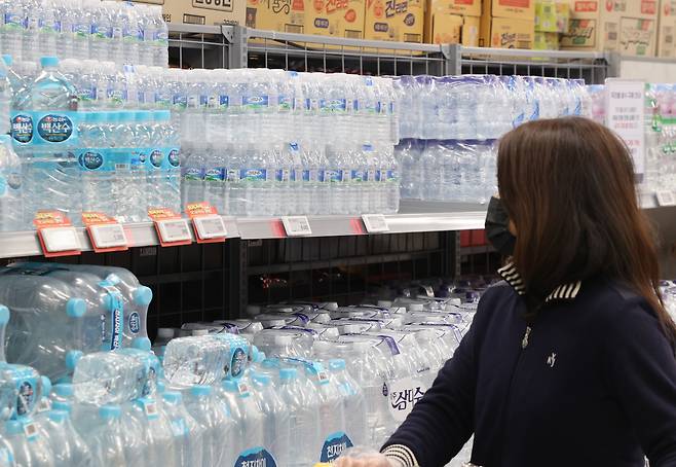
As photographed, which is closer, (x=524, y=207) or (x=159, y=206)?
(x=524, y=207)

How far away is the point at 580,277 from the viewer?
1947mm

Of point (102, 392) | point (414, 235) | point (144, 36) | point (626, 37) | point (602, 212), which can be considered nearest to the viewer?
point (602, 212)

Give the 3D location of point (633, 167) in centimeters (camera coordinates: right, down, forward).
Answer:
(55, -12, 200)

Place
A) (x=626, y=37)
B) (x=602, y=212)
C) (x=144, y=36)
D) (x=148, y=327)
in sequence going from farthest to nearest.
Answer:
(x=626, y=37) > (x=148, y=327) > (x=144, y=36) > (x=602, y=212)

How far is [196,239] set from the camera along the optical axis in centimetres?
280

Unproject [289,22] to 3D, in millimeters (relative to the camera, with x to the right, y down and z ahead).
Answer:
(-208, -898, 4594)

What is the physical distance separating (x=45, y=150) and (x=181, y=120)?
65cm

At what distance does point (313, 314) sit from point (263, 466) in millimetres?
971

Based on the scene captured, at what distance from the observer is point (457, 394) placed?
2.22m

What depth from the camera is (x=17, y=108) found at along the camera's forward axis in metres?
2.70

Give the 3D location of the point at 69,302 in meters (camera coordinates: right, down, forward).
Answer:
(-0.64, 0.17, 2.57)

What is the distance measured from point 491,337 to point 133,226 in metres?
0.99

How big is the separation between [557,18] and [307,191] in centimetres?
300

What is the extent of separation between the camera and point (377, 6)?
15.9ft

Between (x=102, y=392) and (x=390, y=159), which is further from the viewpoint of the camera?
(x=390, y=159)

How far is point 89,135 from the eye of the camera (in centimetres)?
277

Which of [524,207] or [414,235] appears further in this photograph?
[414,235]

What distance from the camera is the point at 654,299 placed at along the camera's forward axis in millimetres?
1953

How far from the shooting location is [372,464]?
195 cm

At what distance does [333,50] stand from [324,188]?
118 centimetres

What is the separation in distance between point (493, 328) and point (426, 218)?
4.66ft

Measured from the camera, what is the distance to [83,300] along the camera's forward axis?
261 cm
